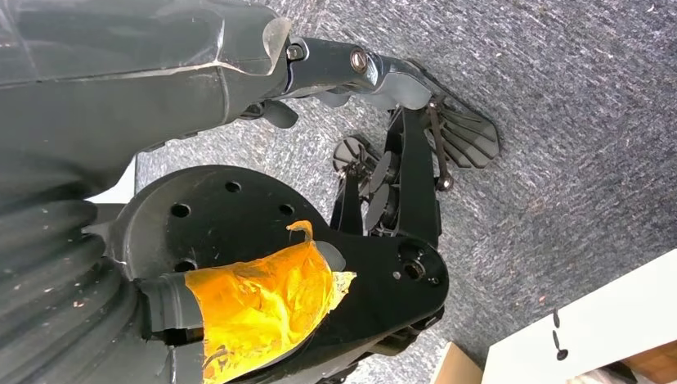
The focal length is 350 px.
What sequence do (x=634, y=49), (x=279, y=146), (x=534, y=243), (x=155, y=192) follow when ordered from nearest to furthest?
(x=155, y=192)
(x=634, y=49)
(x=534, y=243)
(x=279, y=146)

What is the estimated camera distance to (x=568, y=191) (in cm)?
59.5

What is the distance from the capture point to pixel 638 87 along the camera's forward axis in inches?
19.57

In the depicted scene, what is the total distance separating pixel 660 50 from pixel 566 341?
47.0cm

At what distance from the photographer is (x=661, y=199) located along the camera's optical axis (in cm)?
53.3

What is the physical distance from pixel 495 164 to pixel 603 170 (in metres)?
0.161

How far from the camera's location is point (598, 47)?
502mm

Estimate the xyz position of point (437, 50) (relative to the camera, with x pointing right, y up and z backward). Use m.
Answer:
(0.172, 0.247, -0.614)

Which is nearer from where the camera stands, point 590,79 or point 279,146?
point 590,79

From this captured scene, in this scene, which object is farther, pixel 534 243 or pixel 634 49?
pixel 534 243

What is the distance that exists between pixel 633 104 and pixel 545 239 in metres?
0.260

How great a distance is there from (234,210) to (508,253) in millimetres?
644

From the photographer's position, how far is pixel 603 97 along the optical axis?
521 mm

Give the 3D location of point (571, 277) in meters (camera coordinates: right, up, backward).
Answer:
(0.434, -0.160, -0.649)

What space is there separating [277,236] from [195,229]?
45mm

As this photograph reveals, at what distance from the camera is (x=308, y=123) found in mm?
823

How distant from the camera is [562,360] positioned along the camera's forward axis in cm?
58.1

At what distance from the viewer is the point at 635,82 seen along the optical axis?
1.629 feet

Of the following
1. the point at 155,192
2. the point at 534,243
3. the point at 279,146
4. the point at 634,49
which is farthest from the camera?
the point at 279,146

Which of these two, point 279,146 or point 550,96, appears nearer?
point 550,96

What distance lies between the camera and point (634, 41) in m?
0.481

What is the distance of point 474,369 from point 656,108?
653 mm

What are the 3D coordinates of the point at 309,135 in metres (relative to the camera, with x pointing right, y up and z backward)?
(-0.069, 0.134, -0.839)
